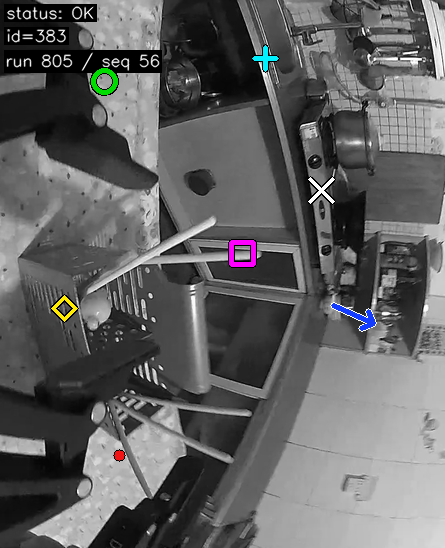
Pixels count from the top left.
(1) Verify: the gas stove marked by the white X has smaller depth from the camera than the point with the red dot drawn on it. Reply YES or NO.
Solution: NO.
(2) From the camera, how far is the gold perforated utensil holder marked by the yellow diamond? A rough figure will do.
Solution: By my estimate, the gold perforated utensil holder marked by the yellow diamond is 7 inches from the camera.
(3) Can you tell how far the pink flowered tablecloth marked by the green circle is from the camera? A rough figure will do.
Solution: The camera sees the pink flowered tablecloth marked by the green circle at a depth of 10 inches.
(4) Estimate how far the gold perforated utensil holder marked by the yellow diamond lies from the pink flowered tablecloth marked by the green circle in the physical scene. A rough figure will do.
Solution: A string stretched from the pink flowered tablecloth marked by the green circle to the gold perforated utensil holder marked by the yellow diamond would measure 11 inches.
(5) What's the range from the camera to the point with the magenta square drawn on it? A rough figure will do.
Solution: In this image, the depth of the point with the magenta square drawn on it is roughly 8 inches.
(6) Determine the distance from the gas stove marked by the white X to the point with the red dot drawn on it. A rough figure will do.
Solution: The Euclidean distance from the gas stove marked by the white X to the point with the red dot drawn on it measures 40 inches.
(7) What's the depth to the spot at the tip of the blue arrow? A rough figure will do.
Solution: By my estimate, the spot at the tip of the blue arrow is 57 inches from the camera.
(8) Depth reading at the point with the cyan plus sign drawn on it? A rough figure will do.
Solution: The depth at the point with the cyan plus sign drawn on it is 25 inches.
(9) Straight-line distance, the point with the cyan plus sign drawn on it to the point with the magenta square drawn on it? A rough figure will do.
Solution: Going straight from the point with the cyan plus sign drawn on it to the point with the magenta square drawn on it covers 29 inches.
